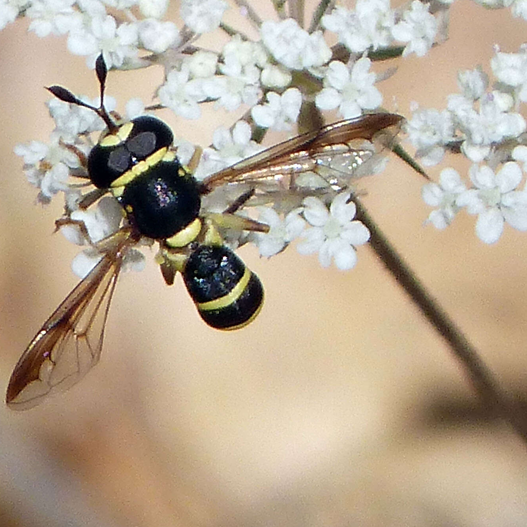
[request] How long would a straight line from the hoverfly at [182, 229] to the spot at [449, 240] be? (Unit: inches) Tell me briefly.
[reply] Just about 1.0 inches.
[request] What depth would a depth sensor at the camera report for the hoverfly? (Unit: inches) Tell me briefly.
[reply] The camera is 2.2 inches from the hoverfly.
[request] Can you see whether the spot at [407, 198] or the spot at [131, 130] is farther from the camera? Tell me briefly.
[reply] The spot at [407, 198], it's more distant.
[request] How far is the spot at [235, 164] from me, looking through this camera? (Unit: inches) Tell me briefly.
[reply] About 2.1 inches.
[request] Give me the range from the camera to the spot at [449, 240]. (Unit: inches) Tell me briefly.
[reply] That's 2.9 inches.
